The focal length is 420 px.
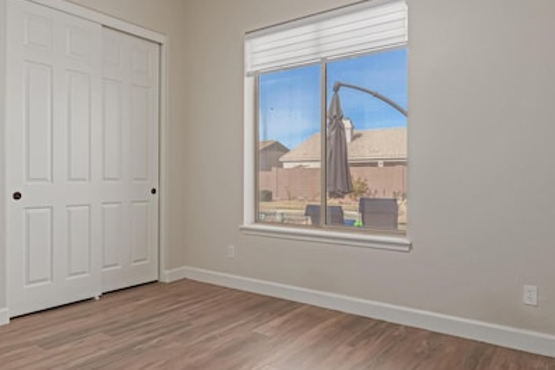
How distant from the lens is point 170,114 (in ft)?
13.9

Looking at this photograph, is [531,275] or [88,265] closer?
[531,275]

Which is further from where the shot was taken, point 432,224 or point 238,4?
point 238,4

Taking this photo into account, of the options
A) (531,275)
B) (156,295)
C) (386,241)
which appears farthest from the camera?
(156,295)

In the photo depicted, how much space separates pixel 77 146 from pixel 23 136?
0.44 m

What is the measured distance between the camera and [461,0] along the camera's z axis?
286cm

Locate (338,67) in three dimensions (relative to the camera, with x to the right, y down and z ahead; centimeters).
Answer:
(52, -100, 364)

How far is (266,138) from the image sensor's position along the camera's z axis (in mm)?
4068

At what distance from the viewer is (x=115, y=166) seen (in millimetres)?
3780

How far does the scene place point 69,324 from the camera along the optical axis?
9.70 feet

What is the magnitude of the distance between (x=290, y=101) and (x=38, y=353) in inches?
110

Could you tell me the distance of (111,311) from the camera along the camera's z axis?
3253 millimetres

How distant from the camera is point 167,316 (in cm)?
318

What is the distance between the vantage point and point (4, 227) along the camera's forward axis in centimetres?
295

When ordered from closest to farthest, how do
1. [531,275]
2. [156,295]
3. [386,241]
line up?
[531,275] → [386,241] → [156,295]

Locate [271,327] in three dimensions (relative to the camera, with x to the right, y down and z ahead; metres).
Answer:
(-0.05, 1.01, 3.00)

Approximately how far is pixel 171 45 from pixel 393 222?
276cm

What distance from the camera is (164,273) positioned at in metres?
4.19

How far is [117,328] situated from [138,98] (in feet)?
6.99

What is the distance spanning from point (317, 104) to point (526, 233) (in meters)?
1.90

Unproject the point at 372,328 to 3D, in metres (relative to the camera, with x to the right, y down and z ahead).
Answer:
(0.66, 1.01, 3.00)

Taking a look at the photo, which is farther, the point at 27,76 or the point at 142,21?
the point at 142,21

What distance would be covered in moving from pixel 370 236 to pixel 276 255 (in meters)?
0.89
